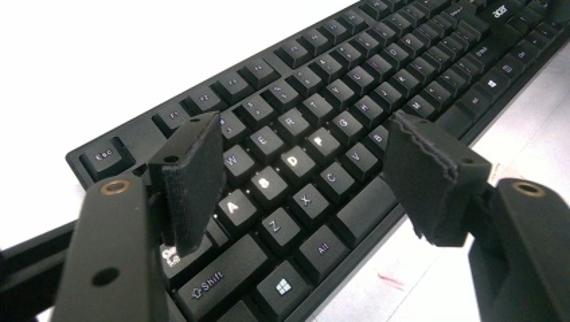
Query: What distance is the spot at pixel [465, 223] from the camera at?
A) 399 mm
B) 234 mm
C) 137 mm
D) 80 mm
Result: D) 80 mm
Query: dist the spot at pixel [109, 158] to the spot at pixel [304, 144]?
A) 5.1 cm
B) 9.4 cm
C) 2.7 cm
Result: B) 9.4 cm
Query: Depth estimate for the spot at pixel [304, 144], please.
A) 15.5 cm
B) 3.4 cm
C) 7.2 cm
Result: A) 15.5 cm
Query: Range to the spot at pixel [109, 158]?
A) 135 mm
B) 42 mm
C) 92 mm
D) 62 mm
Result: A) 135 mm
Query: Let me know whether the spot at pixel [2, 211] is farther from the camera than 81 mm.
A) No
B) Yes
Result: B) Yes
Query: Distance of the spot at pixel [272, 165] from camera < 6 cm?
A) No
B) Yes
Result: A) No
